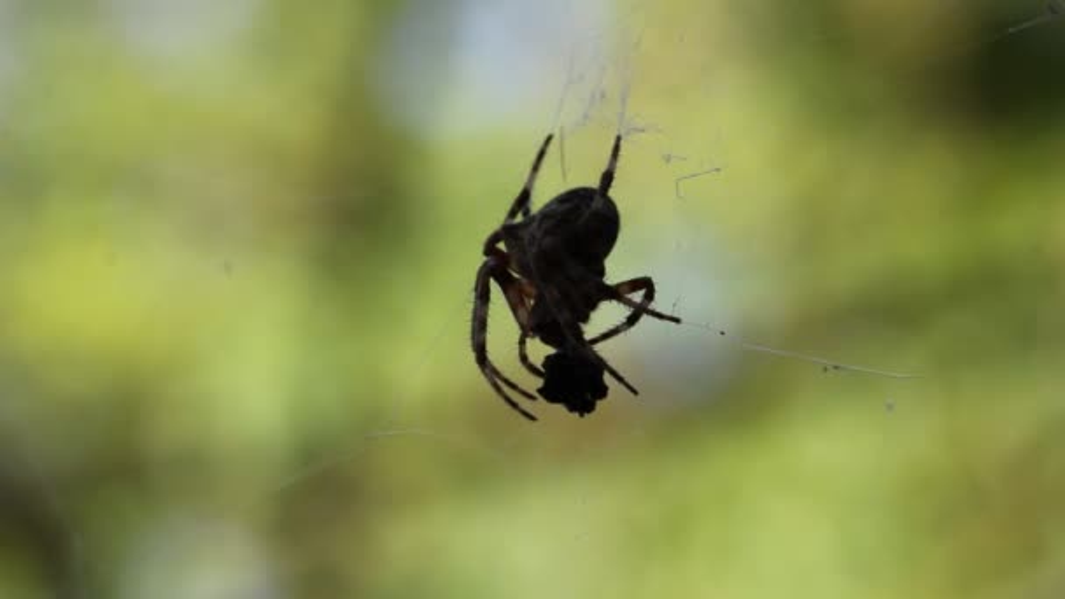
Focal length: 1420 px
How far away from the viewer does the spot at pixel column 918, row 356 sit?
Answer:
Around 6.5 inches
Along the viewing direction, how far away is the spider at column 559, row 289?
Answer:
Around 4.9 inches
Is the gap between the camera and the spot at pixel column 598, row 98 smaller than 12 inches?
Answer:
Yes
the spot at pixel column 354, row 363 further than 4 inches from cam
Answer:
Yes
Say the depth of the spot at pixel column 712, row 176.
Answer:
Around 6.8 inches
What's the spatial distance between the spider at column 559, row 289 and the spot at pixel column 712, row 176?
Answer:
Around 2.1 inches
